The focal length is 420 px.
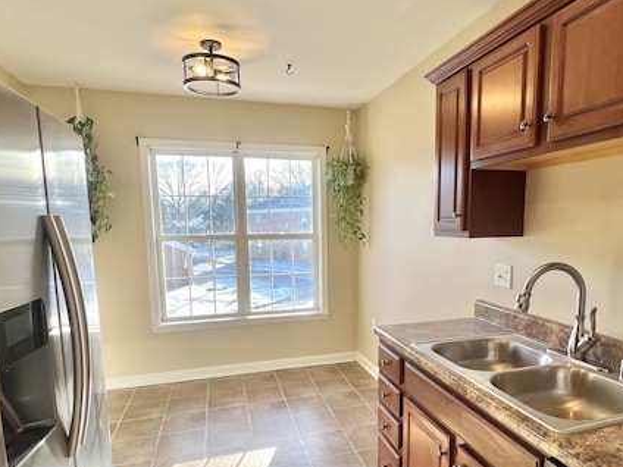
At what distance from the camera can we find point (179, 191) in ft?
13.2

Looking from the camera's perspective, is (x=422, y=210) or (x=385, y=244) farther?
(x=385, y=244)

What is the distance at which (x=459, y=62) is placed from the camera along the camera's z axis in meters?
1.97

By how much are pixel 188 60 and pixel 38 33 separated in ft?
2.79

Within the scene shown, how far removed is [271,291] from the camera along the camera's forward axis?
14.0 ft

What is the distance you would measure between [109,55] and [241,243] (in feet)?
5.87

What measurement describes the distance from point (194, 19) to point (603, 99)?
2.13 metres

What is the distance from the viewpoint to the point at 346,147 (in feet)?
14.0

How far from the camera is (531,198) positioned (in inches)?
77.2

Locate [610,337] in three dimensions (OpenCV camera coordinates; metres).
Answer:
(1.17, 0.40, 1.52)

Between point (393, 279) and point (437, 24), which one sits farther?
point (393, 279)

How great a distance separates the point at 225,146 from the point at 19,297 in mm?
3090

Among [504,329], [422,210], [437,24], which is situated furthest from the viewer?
[422,210]

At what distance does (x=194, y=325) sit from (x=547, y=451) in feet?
11.4

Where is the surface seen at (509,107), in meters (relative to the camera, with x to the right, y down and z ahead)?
(0.78, -0.49, 1.65)

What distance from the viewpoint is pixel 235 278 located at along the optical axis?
417 cm

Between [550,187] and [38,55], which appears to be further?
[38,55]

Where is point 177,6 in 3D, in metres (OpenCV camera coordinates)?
(-0.68, -1.16, 2.41)

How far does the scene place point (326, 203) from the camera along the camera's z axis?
429 cm

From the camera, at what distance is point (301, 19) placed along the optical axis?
98.4 inches

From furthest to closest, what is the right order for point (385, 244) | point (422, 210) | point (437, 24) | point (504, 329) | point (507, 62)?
point (385, 244) → point (422, 210) → point (437, 24) → point (504, 329) → point (507, 62)

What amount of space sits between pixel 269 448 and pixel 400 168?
7.45ft

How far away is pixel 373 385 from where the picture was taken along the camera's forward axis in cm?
369
